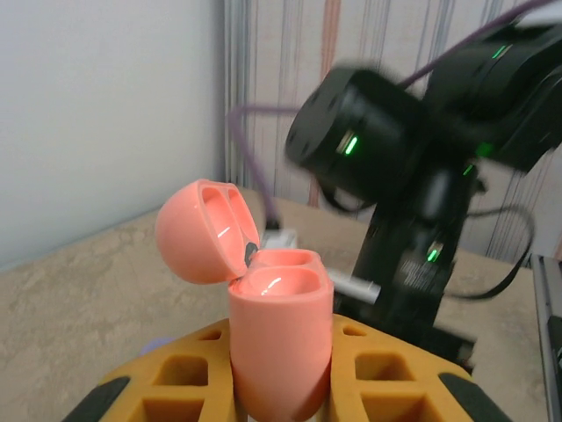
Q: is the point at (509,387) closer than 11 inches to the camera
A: no
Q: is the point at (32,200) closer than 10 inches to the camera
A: no
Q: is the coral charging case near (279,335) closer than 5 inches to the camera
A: yes
